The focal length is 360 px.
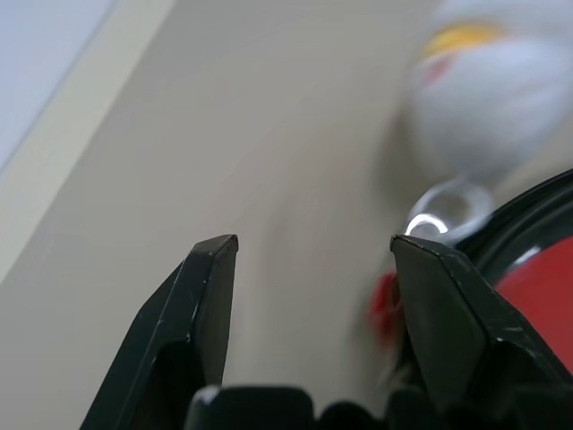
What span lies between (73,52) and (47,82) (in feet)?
0.139

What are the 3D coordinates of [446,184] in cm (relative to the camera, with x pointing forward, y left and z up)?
(12.4, -5.6, 1.2)

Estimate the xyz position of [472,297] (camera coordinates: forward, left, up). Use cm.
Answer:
(6.8, -3.6, -1.5)

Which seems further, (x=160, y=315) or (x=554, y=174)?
(x=554, y=174)

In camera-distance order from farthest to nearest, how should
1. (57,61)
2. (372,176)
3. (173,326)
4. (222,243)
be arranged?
(57,61)
(372,176)
(222,243)
(173,326)

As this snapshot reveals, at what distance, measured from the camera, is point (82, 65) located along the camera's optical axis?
0.362 metres

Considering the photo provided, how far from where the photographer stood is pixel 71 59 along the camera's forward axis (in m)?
0.356

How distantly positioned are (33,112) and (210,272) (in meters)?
0.369

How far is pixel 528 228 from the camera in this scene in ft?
0.357

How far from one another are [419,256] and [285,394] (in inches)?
2.15

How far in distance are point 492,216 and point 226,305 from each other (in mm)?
89

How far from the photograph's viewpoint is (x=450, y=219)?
0.118m

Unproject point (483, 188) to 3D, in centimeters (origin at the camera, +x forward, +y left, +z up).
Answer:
(12.3, -6.9, 1.1)

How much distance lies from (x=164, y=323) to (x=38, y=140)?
1.213 feet

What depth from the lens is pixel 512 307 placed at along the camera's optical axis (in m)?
0.067

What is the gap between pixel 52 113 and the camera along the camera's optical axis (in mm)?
350

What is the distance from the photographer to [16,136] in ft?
1.092

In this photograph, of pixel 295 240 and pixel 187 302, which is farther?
pixel 295 240

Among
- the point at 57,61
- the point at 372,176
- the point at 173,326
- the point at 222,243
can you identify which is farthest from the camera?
the point at 57,61

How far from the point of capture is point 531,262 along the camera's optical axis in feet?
0.348

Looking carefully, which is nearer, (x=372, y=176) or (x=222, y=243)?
(x=222, y=243)

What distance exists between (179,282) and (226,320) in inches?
0.75

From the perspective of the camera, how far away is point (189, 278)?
73mm
